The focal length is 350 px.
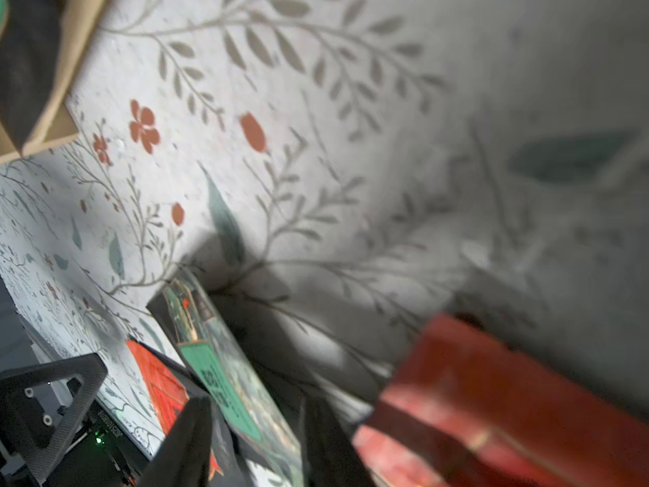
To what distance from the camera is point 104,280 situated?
7.23 inches

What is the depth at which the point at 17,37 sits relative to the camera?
71 millimetres

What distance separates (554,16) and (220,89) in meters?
0.065

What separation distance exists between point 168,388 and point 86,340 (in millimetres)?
138

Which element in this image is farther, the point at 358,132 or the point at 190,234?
the point at 190,234

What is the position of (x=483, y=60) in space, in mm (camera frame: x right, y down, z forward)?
(23, -26, 56)

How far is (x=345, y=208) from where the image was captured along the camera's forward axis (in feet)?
0.261

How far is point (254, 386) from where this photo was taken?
11.7 centimetres

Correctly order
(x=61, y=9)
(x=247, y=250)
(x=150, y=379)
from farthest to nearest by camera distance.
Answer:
(x=150, y=379) > (x=247, y=250) > (x=61, y=9)

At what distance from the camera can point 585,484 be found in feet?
0.248

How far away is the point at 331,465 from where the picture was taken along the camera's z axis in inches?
2.87

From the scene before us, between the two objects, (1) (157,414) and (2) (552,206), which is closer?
(2) (552,206)

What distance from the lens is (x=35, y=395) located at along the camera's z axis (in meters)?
0.196

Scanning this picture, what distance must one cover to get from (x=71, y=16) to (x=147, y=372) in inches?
7.52

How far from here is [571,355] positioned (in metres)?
0.069

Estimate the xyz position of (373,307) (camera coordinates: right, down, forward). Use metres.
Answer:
(0.010, 0.014, 0.088)

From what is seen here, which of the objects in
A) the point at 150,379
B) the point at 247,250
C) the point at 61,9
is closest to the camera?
the point at 61,9

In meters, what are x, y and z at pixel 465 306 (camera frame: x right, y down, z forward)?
(0.026, 0.011, 0.075)

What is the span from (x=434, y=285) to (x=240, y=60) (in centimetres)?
6.2

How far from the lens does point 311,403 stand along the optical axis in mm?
93

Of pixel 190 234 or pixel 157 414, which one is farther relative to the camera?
pixel 157 414

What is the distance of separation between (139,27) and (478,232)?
0.318ft

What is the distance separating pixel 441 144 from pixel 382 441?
7.3 centimetres
